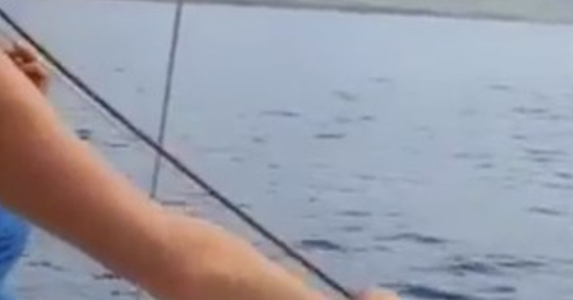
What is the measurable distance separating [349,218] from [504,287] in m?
2.03

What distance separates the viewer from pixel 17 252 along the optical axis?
1.07 metres

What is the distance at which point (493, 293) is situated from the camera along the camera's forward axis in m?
19.5

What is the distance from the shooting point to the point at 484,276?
20.4 m

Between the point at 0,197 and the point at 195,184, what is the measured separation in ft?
2.21

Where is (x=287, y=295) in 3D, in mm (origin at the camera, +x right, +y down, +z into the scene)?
(0, 70, 1014)

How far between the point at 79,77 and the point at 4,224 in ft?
1.86

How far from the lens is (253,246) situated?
3.45 feet

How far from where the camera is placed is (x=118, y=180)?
3.21ft

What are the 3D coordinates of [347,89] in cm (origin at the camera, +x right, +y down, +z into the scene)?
(88, -88, 3036)

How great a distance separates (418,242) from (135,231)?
1907 centimetres

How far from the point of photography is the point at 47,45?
1.65 m

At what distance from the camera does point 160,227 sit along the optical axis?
1.00m

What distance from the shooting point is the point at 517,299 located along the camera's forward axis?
18947 millimetres

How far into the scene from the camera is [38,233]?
3.47 feet

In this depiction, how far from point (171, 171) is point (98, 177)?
99 centimetres

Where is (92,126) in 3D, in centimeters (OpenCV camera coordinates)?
(-17, -2, 187)
